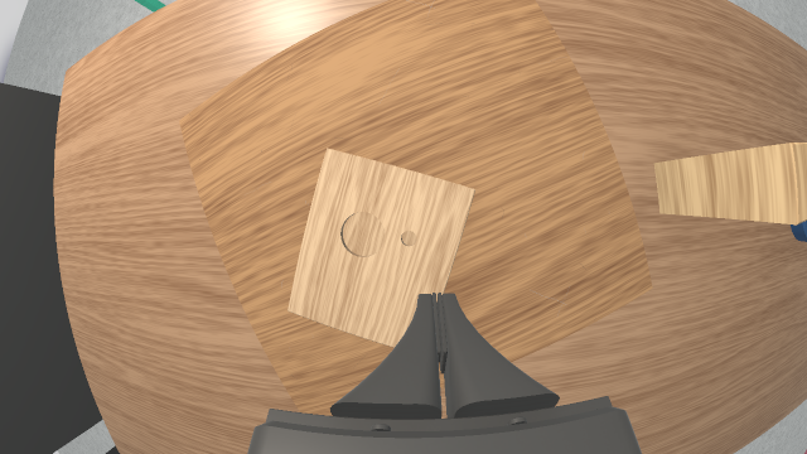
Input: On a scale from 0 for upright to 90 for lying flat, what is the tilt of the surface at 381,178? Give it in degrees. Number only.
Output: 90
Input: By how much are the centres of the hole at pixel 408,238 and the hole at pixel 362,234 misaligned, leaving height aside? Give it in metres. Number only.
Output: 0.025
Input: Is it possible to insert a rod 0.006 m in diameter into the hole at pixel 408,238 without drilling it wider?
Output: yes
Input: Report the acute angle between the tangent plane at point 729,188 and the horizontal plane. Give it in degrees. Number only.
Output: 90
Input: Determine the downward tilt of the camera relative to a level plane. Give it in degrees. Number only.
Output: 84
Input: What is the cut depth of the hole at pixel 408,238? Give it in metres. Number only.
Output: 0.005
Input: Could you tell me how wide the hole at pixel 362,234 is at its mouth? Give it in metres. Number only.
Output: 0.025
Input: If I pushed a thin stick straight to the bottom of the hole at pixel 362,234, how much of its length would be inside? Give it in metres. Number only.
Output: 0.004
